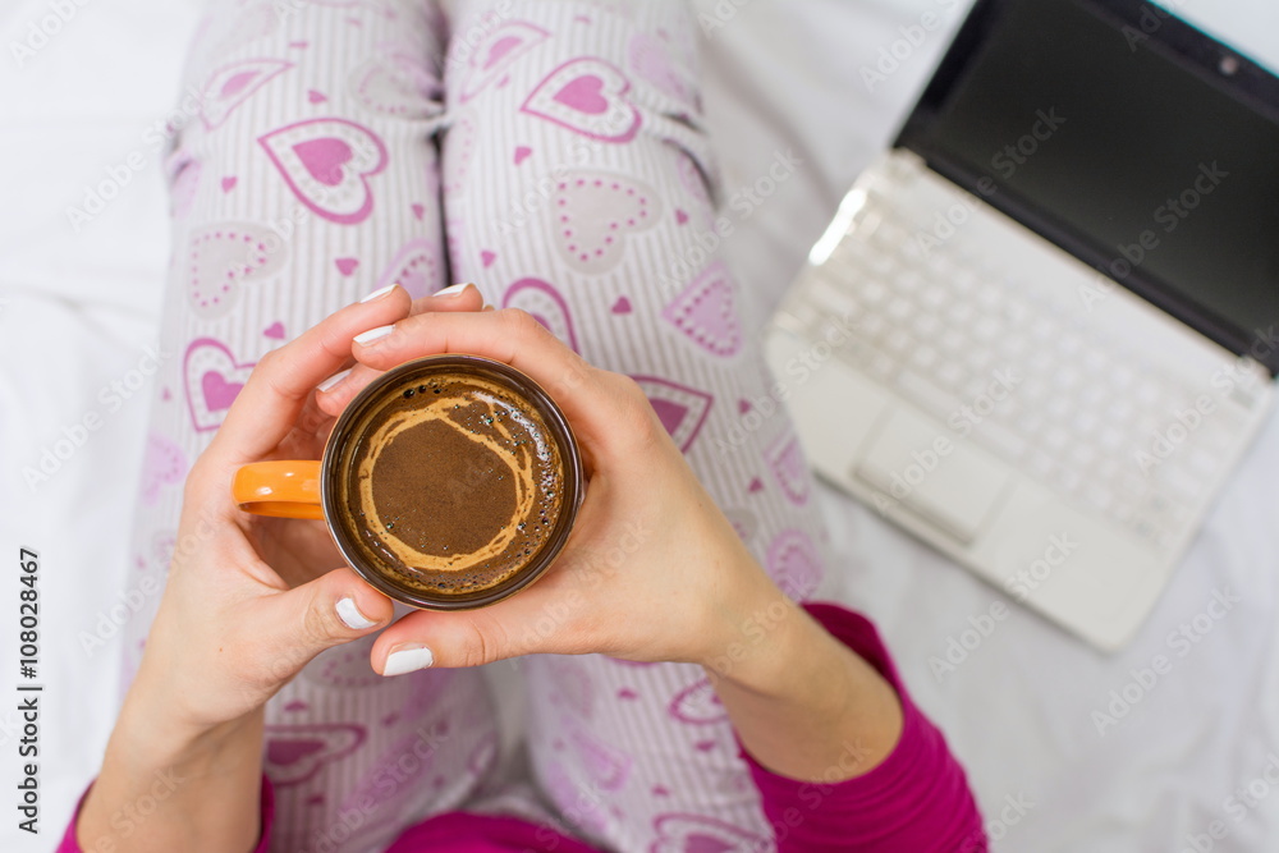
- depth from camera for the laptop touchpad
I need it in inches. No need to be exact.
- 24 inches.
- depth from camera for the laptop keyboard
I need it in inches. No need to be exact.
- 24 inches.
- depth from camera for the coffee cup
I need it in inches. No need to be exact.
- 14 inches.
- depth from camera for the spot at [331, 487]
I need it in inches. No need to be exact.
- 13 inches.
